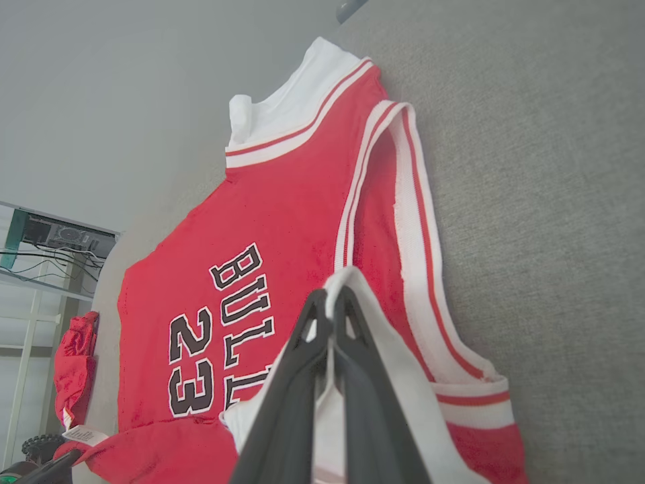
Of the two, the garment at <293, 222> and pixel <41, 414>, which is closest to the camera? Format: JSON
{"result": "garment at <293, 222>"}

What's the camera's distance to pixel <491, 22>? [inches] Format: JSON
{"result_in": 7.9}

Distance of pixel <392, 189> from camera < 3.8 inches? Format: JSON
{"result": false}

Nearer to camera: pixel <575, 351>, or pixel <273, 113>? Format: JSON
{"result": "pixel <575, 351>"}

